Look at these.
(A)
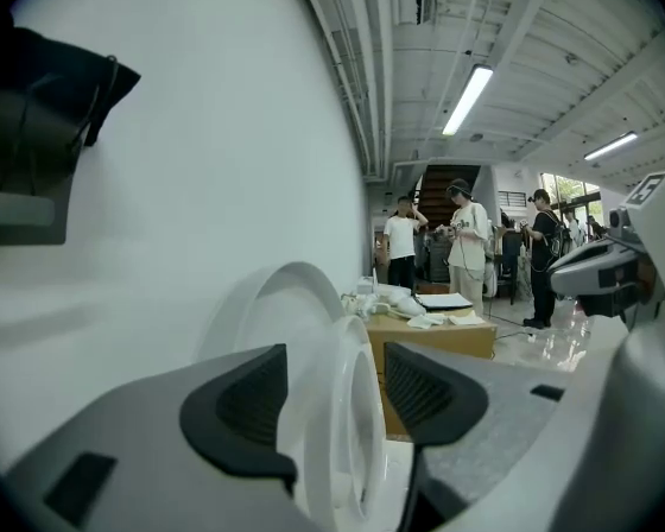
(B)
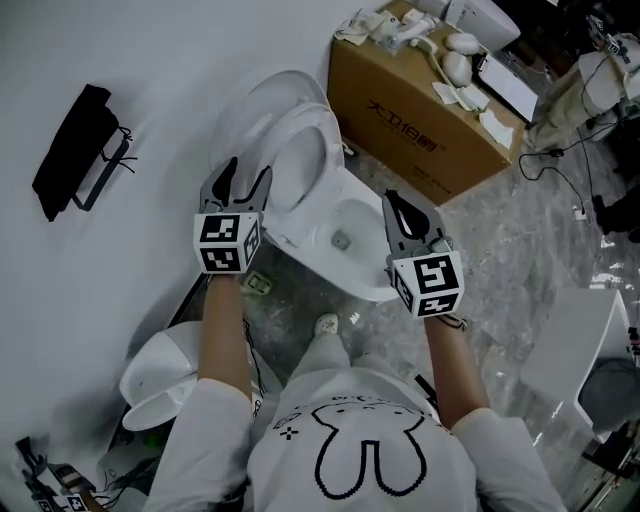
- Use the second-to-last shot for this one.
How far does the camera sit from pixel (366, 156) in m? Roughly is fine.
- 2.6 m
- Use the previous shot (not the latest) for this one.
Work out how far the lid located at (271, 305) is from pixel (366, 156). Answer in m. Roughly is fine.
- 3.1 m
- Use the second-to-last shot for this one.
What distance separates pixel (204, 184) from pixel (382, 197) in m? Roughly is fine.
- 4.8 m
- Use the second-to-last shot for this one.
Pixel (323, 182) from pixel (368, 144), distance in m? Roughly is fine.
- 2.1 m
